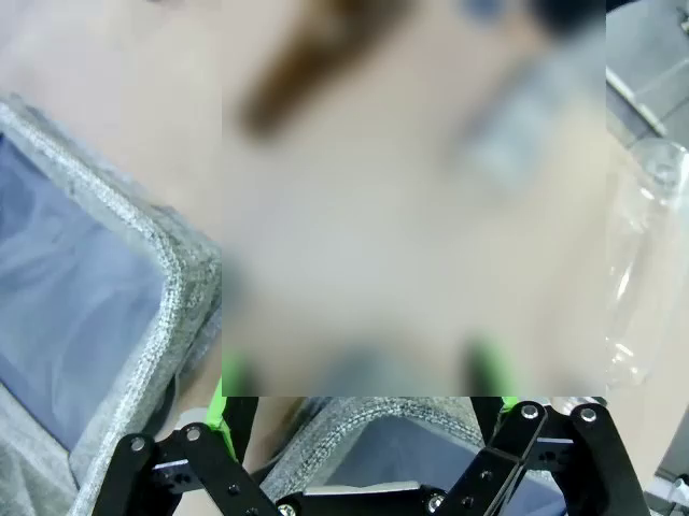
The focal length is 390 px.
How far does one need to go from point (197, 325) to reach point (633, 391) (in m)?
0.357

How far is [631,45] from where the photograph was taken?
39.37 inches

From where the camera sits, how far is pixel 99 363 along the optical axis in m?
0.221

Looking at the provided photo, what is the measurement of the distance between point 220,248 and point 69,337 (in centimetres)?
12.6

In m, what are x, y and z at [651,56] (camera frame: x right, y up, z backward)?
(1.120, 0.764, -0.964)

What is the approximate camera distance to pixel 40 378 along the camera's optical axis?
0.213 meters

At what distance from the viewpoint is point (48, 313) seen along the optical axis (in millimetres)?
219

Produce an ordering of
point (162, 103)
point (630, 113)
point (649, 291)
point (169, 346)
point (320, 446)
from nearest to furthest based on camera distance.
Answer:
1. point (169, 346)
2. point (320, 446)
3. point (162, 103)
4. point (649, 291)
5. point (630, 113)

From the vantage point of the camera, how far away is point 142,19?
0.254 meters

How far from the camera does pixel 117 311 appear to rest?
0.742ft

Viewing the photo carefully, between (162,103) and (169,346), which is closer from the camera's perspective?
(169,346)

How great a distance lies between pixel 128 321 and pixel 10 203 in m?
0.144

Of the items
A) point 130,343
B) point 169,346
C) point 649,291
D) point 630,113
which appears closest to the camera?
point 169,346

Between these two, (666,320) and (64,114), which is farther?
(666,320)

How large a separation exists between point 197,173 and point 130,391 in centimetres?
16.2

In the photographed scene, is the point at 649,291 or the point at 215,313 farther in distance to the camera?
the point at 649,291

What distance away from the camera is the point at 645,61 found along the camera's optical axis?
101.9 cm

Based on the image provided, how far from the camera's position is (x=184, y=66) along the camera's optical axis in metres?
0.254

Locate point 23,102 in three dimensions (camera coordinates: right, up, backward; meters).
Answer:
(-0.278, 0.141, -0.235)

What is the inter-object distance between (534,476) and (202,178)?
32.7 cm

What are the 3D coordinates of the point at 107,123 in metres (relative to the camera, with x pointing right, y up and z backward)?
(-0.178, 0.107, -0.244)

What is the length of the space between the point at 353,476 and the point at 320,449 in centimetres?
5.1

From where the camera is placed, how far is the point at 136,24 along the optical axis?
25.3cm
